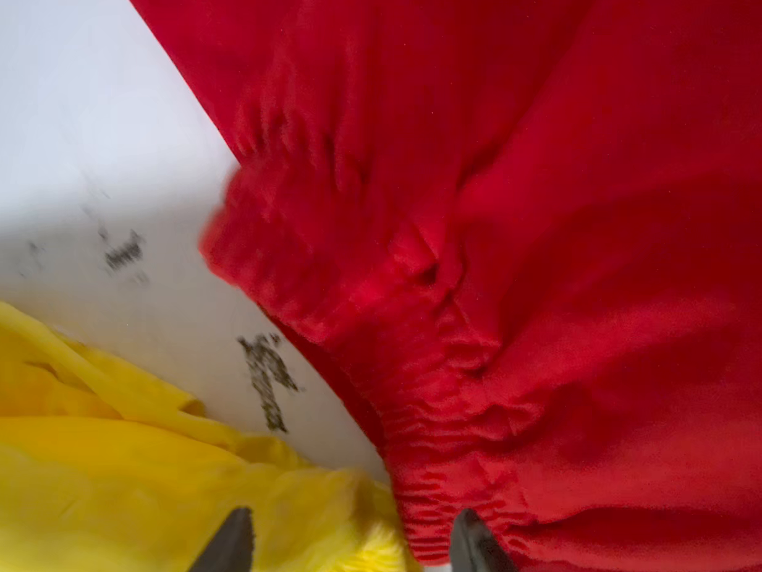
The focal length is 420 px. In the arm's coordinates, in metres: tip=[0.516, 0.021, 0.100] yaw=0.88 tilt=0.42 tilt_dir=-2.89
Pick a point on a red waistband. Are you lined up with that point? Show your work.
Red waistband: pixel (436, 440)
Spot straight below the gripper: (400, 414)
Offset right in the image ≈ 0.013 m
Offset up in the image ≈ -0.006 m
Image right, in the arm's axes = (cos(yaw), sin(yaw)) = (cos(0.88), sin(0.88)) = (0.637, 0.771)
Image up, in the arm's axes = (-sin(yaw), cos(yaw)) = (-0.771, 0.637)
Move = offset right × image right + offset up × image up = 0.013 × (0.637, 0.771) + (-0.006) × (-0.771, 0.637) = (0.013, 0.006) m
New position = tip + move = (0.516, 0.021) + (0.013, 0.006) = (0.529, 0.027) m
Distance to move = √(0.013² + 0.006²) = 0.014 m
Lined up (within 0.02 m)? 0.014 < 0.02, so yes
